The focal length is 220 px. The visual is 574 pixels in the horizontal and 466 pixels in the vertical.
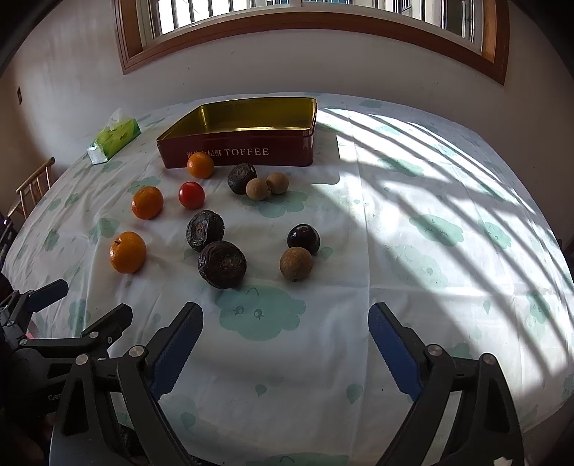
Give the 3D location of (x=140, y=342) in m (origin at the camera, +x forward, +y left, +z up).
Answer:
(0.137, 0.118, -0.081)

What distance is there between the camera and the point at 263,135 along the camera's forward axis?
246 mm

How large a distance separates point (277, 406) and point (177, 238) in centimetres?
17.7

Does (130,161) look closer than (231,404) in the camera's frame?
No

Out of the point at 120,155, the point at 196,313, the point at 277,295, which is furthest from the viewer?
the point at 120,155

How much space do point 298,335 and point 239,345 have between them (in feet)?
0.140

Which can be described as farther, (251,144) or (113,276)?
(251,144)

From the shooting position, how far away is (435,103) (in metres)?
0.513

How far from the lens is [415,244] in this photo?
187mm

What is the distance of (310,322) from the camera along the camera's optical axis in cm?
15.0

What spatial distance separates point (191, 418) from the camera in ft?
0.344

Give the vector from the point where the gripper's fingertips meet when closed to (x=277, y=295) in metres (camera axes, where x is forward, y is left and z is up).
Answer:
(0.036, 0.007, -0.003)

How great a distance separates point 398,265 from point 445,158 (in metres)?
0.285

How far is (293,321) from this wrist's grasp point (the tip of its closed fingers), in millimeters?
30

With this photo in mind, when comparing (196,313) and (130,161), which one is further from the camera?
(130,161)

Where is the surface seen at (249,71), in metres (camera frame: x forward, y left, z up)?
(0.587, 0.123, 0.593)

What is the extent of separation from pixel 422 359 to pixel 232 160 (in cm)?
29.4

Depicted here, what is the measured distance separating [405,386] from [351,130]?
1.308ft

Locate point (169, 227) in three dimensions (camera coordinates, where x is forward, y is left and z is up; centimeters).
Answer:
(21.6, 12.7, 1.7)

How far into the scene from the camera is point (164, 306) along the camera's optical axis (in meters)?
0.159

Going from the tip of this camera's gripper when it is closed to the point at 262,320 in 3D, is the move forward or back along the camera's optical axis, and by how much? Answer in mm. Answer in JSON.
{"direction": "forward", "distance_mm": 24}

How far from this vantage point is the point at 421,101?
1.740 ft

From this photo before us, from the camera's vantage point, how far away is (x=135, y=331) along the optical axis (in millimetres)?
143

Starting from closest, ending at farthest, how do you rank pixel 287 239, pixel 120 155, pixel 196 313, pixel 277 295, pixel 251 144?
pixel 196 313
pixel 277 295
pixel 287 239
pixel 251 144
pixel 120 155

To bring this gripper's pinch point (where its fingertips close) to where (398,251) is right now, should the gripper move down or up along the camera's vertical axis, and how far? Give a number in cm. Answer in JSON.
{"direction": "up", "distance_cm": 2.8}

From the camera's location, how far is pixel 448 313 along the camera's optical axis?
141 millimetres

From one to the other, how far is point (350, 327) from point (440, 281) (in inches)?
3.82
